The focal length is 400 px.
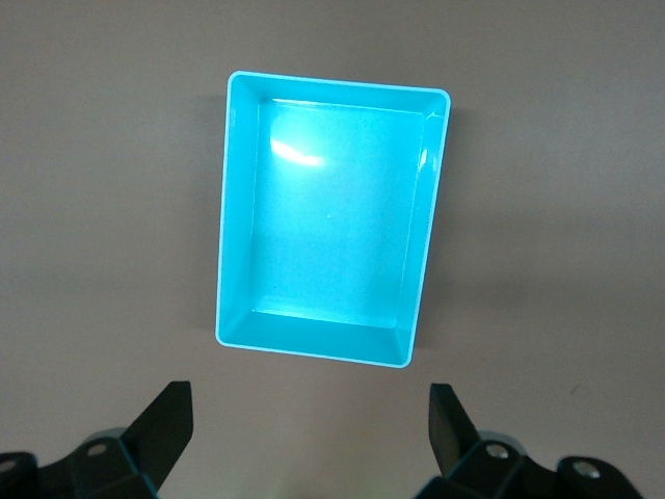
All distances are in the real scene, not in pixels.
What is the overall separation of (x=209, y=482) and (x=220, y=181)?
487 millimetres

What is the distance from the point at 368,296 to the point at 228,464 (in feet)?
1.184

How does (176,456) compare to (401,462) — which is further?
(401,462)

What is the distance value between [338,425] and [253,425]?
13.4 cm

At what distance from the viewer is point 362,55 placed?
1.683 ft

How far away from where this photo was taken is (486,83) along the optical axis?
20.15 inches

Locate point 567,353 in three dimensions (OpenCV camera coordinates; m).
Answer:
(0.336, 0.145, 0.578)

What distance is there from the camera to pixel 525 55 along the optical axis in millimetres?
503

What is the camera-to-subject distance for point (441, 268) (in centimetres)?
56.3

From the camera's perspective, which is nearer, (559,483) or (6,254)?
(559,483)

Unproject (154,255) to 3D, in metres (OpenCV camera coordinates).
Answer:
(-0.263, 0.002, 0.582)

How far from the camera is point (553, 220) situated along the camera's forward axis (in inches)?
21.32

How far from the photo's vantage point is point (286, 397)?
2.020ft

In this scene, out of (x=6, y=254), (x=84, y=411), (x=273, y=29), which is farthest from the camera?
(x=84, y=411)

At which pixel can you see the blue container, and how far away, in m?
[327, 214], 0.556 m

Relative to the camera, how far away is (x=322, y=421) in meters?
0.620

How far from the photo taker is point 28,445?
658 mm

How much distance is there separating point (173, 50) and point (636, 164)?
62.5 centimetres
